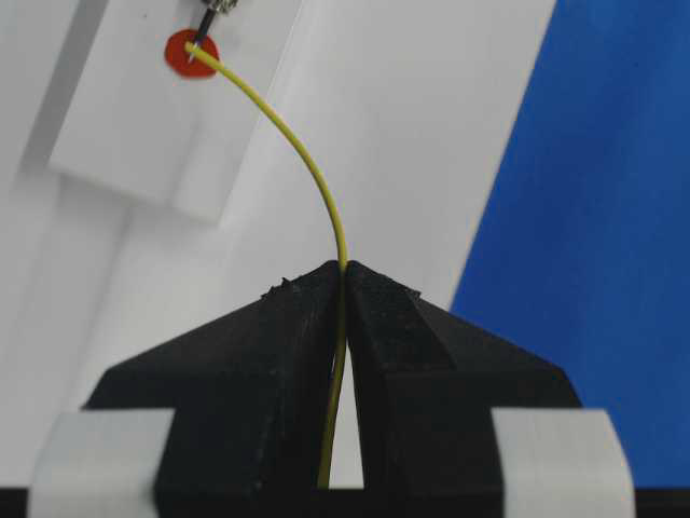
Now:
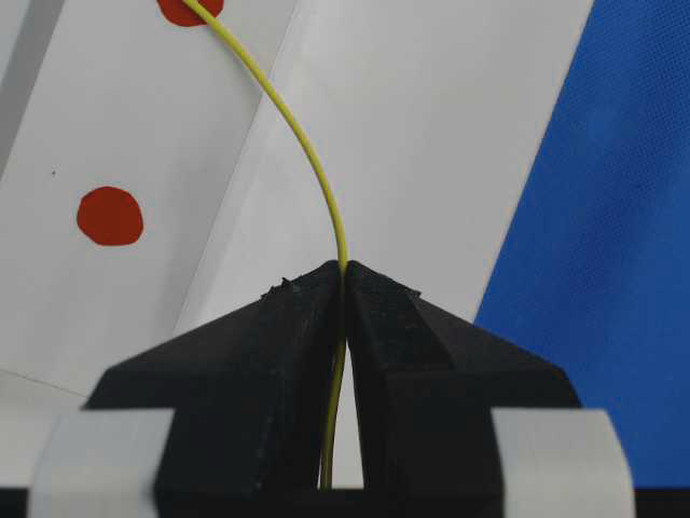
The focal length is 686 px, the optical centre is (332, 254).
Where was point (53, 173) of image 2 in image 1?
[146, 14]
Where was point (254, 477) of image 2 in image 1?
on the gripper
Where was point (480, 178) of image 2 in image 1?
[496, 47]
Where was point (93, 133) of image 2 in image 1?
out of view
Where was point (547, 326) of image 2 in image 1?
[558, 182]
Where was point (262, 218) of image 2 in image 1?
[313, 76]
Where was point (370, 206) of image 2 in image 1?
[404, 68]
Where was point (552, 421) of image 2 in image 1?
on the gripper
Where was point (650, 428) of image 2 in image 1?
[654, 277]
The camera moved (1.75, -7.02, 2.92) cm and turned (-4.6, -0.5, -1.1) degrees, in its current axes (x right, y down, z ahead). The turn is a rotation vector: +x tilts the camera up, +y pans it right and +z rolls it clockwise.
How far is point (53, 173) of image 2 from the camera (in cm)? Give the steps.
In image 1: (146, 14)
Lens distortion: small
Without the rotation = (146, 14) rotated by (4.6, 0.5, 1.1) degrees = (152, -53)
Disparity in y = -53 − 173 = -226 px
Pixels from centre = -53 − 254 = -307 px
Depth = (focal length × move down − pixels from centre × move ahead) ÷ disparity = (686 × (-7.02) − (-307) × 2.92) ÷ (-226) = (-4815.72 − (-896.44)) ÷ (-226) = -3919.28 ÷ (-226) = 17.3 cm
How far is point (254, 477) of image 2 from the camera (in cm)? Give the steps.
In image 1: it moves with the camera, so can't triangulate
Estimated depth ≈ 6.2 cm
